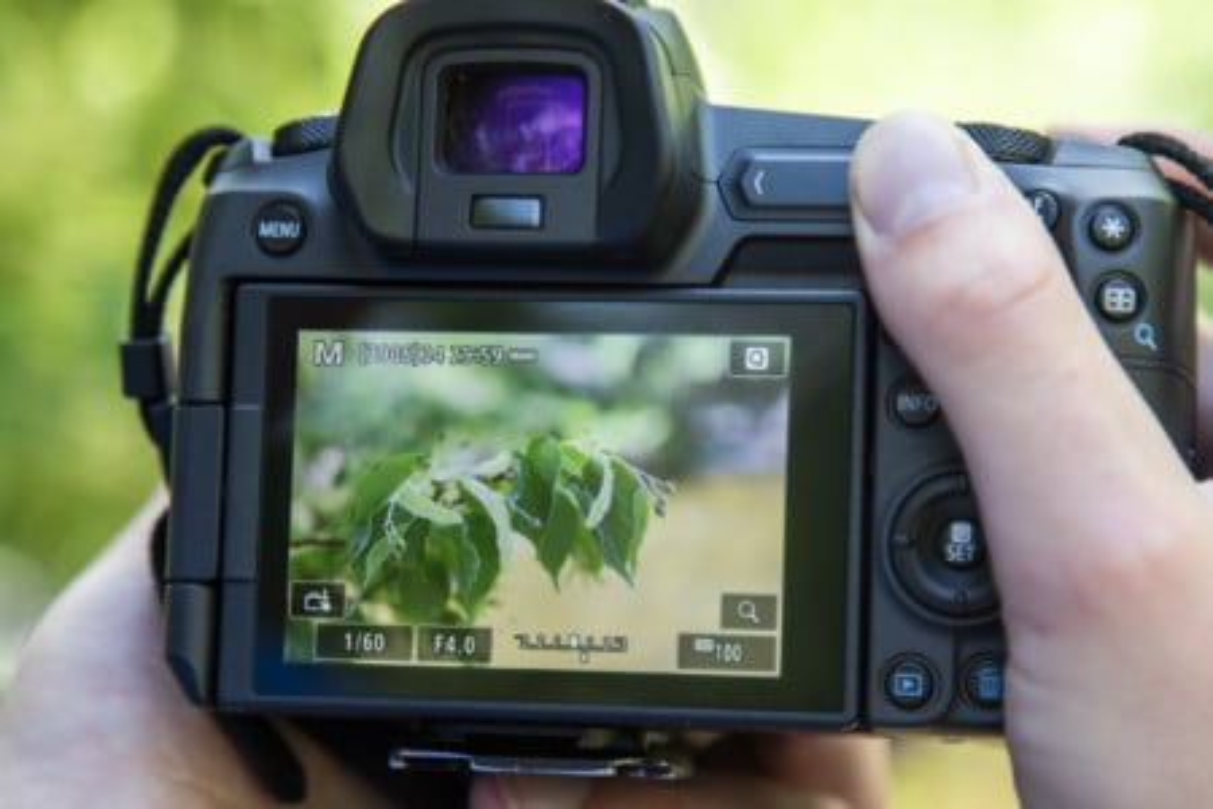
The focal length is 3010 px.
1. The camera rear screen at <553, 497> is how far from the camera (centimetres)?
Approximately 40.2 cm.
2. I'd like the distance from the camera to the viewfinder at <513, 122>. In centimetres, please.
About 40.7 cm.
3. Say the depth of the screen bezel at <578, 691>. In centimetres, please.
Depth: 40.2 cm.
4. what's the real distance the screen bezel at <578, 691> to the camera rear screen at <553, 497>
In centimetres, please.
Somewhere around 2.6 cm.
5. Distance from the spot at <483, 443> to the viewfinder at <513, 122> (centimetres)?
Estimated: 4.4 cm.
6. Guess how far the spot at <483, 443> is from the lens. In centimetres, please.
The camera is 40.2 cm from the spot at <483, 443>.
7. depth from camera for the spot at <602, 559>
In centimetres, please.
Estimated at 40.1 cm.
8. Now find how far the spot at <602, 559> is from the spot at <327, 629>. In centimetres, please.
Approximately 3.9 cm.
